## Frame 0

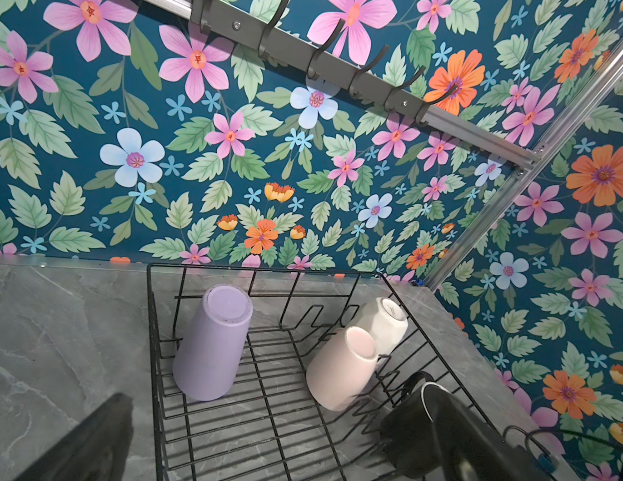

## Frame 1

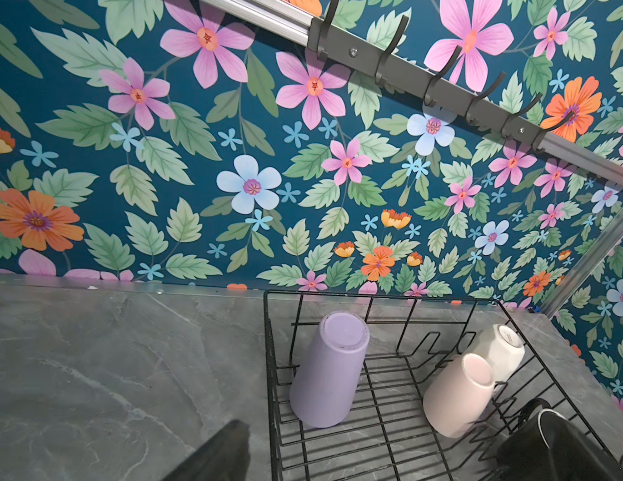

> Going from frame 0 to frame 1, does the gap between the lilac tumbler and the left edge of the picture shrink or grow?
grow
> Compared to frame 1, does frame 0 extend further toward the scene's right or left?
right
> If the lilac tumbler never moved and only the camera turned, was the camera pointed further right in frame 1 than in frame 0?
no
